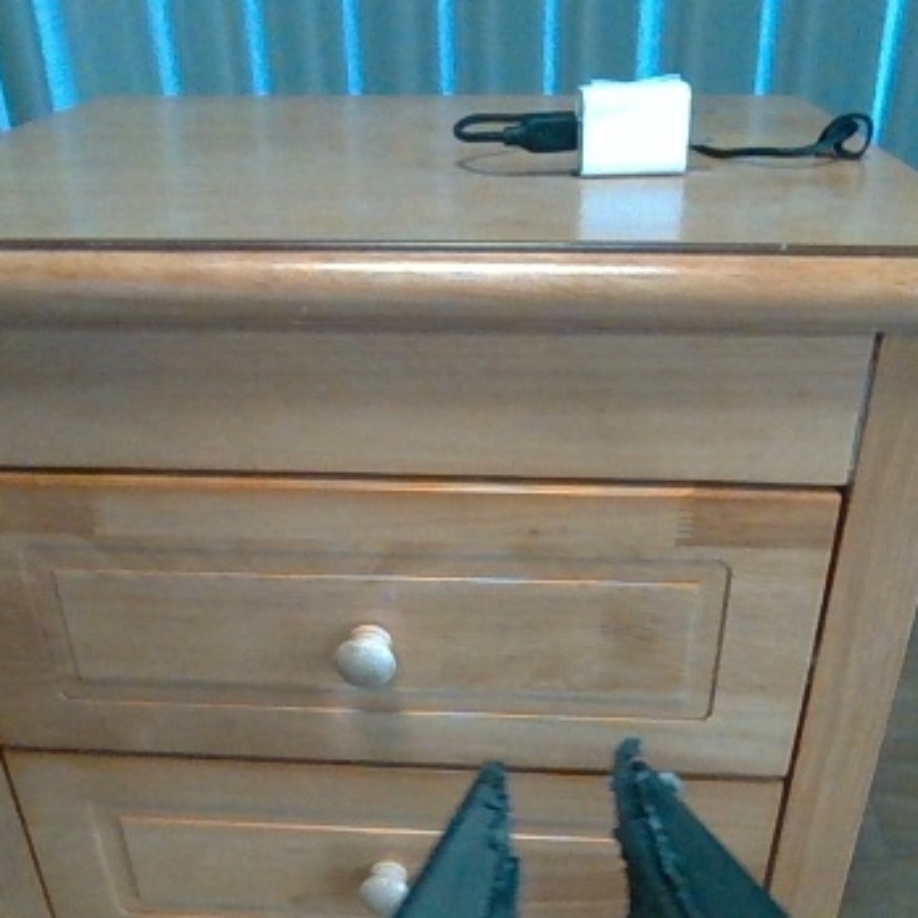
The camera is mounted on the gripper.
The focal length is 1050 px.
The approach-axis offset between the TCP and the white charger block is 408 mm.
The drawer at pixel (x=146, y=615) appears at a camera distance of 449 mm.
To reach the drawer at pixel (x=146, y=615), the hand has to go left.
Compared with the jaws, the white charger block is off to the right.
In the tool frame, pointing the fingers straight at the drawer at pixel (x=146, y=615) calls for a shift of 142 mm to the left and 179 mm down.
